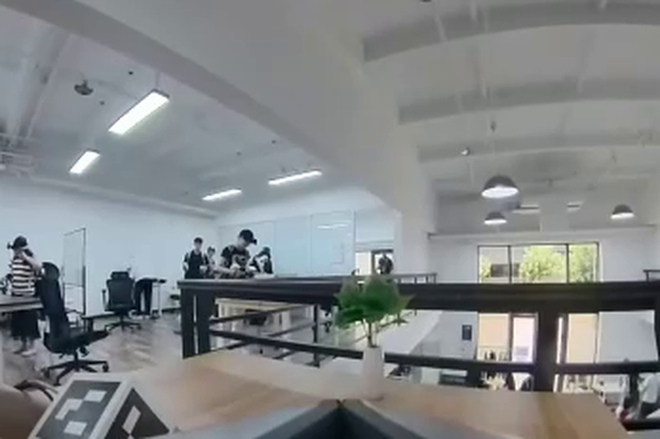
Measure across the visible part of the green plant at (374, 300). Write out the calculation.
Real span ≈ 10.7 cm
Endpoints: (360, 324), (386, 280)
Apparent span = √((386 - 360)² + (324 - 280)²) = 51 px
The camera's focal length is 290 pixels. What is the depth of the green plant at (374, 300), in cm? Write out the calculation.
Depth = focal length × real span / apparent span = 290 × 10.7 / 51 = 60.8 cm
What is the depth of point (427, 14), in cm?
231.5
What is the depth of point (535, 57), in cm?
261.0
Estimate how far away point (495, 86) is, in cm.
328.6
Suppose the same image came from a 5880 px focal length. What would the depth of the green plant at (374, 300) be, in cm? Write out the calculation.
Depth = focal length × real span / apparent span = 5880 × 10.7 / 51 = 1233.6 cm
